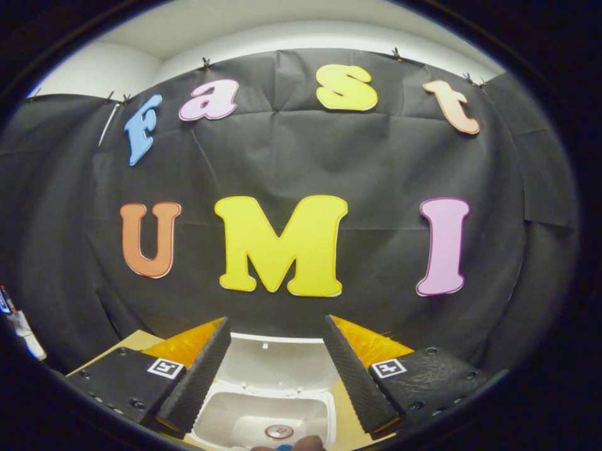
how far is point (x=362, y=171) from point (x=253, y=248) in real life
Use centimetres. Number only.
36.3
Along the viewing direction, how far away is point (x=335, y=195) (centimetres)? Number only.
48.8
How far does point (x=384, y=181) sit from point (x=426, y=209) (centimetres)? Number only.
13.8
